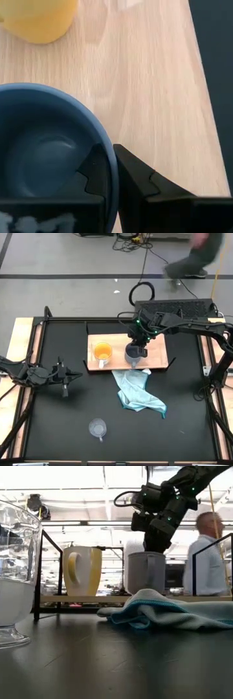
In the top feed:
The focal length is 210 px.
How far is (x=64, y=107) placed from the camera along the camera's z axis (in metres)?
0.104

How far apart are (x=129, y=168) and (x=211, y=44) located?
0.762 ft

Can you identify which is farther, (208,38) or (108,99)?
(208,38)

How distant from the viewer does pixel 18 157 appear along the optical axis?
0.133m

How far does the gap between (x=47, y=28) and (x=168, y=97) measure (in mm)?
118

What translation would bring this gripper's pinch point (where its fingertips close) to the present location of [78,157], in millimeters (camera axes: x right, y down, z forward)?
(-21, 8, 30)

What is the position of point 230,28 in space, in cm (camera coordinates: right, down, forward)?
(13.4, -10.5, 26.6)

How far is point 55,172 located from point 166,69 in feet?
0.435

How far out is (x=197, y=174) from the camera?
18.3cm

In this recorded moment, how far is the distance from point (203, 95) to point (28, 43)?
0.168m

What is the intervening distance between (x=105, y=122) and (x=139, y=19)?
4.14 inches

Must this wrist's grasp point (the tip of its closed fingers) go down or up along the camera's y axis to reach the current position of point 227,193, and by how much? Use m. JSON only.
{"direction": "down", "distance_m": 0.044}

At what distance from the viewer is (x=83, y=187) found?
0.061 meters

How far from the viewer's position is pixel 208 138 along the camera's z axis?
19.0cm

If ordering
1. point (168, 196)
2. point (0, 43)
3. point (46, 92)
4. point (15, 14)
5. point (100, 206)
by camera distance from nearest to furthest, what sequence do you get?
point (100, 206) < point (168, 196) < point (46, 92) < point (15, 14) < point (0, 43)

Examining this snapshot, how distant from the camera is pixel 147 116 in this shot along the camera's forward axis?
0.620ft

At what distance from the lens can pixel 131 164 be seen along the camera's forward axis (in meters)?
0.081

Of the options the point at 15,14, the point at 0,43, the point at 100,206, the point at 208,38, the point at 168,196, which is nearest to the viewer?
the point at 100,206

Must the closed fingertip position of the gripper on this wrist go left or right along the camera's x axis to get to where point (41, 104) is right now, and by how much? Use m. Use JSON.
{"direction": "left", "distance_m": 0.035}

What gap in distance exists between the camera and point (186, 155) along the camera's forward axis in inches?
7.31

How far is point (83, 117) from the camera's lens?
0.313 feet

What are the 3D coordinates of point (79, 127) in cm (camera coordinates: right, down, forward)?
(-2.3, 0.7, 12.8)

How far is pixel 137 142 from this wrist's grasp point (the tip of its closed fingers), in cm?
7.7

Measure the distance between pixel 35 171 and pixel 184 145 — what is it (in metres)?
0.123

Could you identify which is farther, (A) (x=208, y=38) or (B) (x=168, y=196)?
(A) (x=208, y=38)

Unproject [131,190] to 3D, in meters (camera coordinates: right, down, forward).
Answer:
(0.005, 0.024, 0.069)

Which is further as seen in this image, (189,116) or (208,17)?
(208,17)
